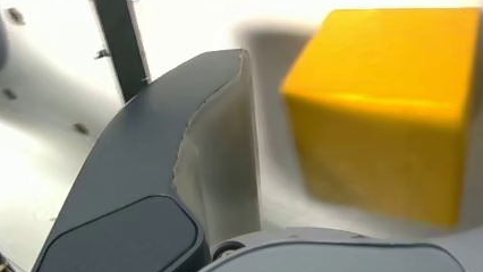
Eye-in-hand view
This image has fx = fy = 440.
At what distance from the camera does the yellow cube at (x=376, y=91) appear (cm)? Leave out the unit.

9.6

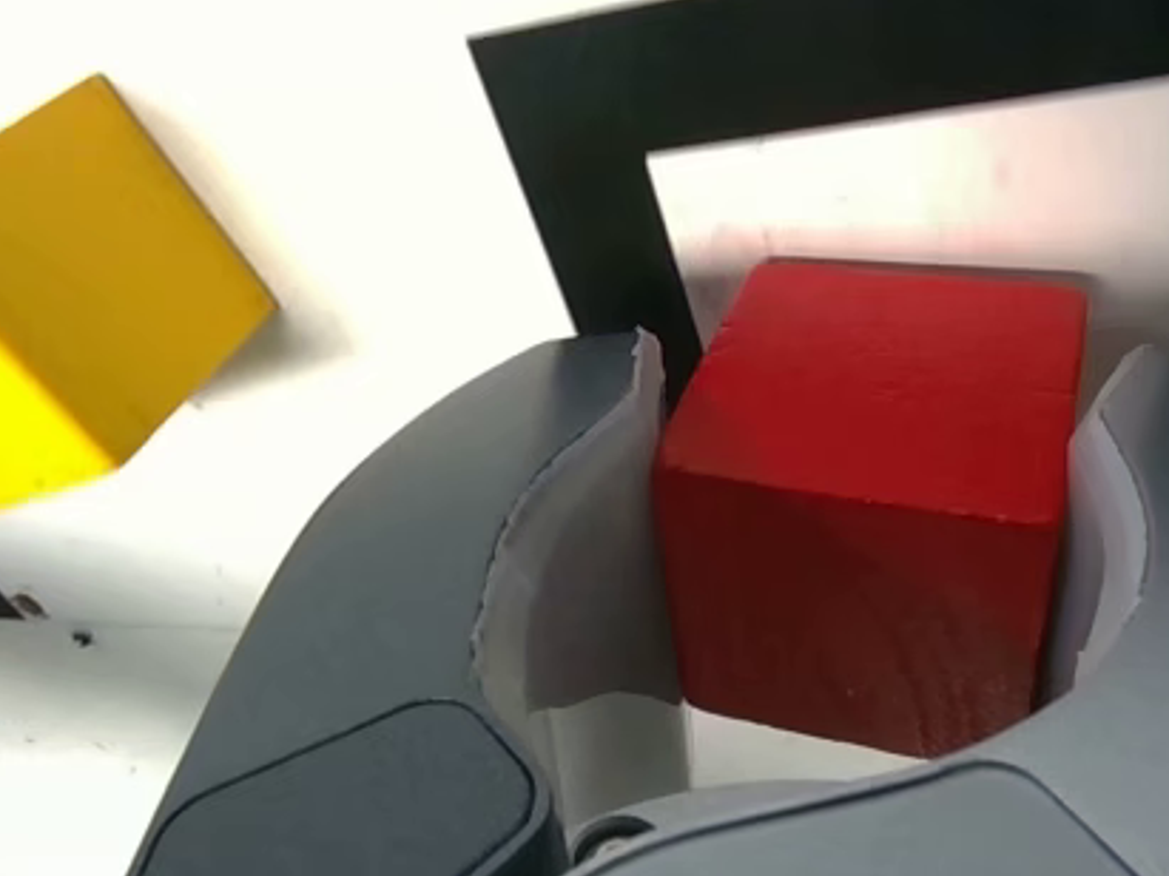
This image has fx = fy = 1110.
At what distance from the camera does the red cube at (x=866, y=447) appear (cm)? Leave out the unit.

10.7

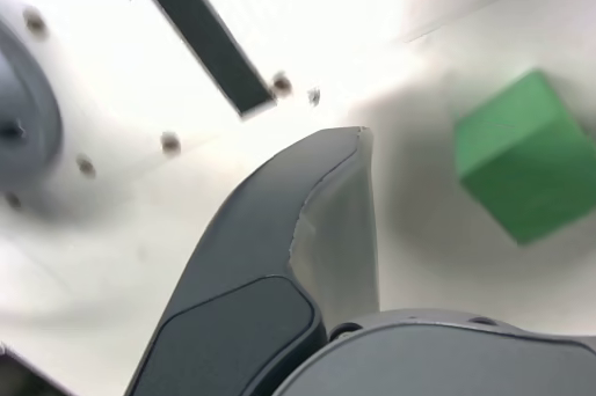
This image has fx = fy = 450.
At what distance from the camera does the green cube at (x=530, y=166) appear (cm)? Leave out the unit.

14.7

